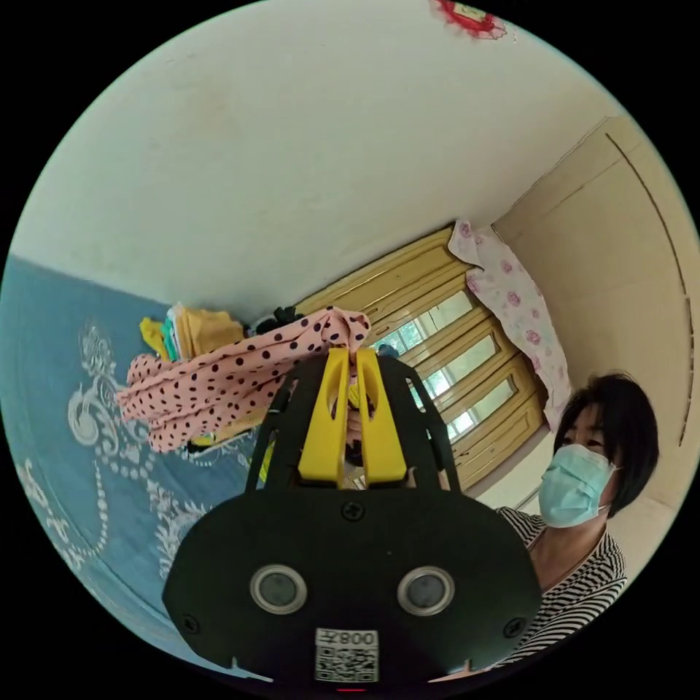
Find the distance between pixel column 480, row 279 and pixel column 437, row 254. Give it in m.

0.45 m

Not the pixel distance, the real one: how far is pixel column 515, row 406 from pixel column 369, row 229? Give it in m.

2.08 m

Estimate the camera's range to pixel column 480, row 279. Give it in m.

1.56 m

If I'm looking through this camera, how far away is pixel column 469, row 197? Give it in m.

1.23 m

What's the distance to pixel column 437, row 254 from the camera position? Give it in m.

1.61 m

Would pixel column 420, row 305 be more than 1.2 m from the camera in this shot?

yes

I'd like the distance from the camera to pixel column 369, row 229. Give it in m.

1.23 m

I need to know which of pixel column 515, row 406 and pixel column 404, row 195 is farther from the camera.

pixel column 515, row 406

